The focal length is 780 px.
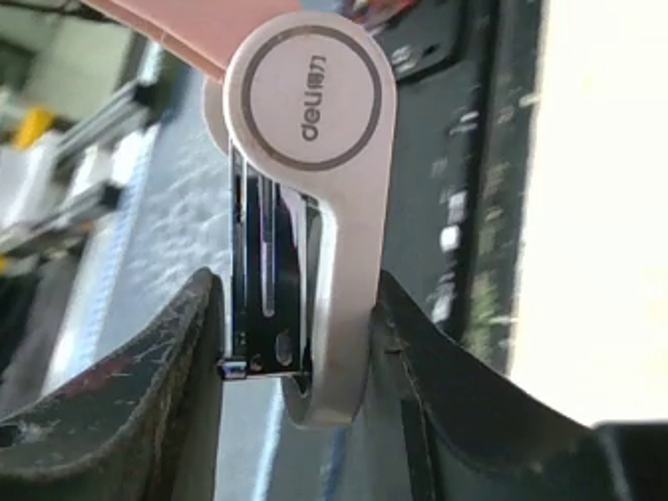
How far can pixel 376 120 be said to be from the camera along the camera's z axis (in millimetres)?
114

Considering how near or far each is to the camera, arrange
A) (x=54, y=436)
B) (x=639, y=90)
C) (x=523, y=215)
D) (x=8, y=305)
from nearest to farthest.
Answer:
(x=54, y=436) → (x=639, y=90) → (x=523, y=215) → (x=8, y=305)

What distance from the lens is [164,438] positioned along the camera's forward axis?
80 millimetres

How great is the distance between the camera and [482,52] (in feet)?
1.282

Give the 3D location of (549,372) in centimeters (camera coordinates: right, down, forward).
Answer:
(8.1, 4.6, 30.1)

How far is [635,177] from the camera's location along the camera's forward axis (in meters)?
0.292

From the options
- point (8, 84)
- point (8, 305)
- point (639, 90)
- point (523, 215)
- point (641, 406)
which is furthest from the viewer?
point (8, 84)

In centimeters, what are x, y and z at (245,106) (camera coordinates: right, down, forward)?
(-1.3, -2.1, 11.3)

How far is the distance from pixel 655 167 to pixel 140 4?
0.226 meters

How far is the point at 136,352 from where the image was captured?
0.100 meters

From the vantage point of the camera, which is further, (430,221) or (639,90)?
(430,221)

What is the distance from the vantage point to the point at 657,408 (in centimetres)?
26.1

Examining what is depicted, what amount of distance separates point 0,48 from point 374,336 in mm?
5068

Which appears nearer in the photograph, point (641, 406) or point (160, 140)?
point (641, 406)

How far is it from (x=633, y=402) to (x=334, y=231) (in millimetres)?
192

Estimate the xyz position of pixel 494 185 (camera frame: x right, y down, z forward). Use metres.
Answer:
(0.074, -0.031, 0.363)

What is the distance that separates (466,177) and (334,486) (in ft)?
0.526

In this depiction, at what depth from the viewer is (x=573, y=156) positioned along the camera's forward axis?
1.054 ft

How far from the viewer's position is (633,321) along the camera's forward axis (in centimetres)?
27.8

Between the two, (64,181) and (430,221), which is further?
(64,181)

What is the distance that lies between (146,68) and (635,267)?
0.712 metres

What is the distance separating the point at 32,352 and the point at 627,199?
869mm

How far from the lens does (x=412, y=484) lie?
0.272 feet
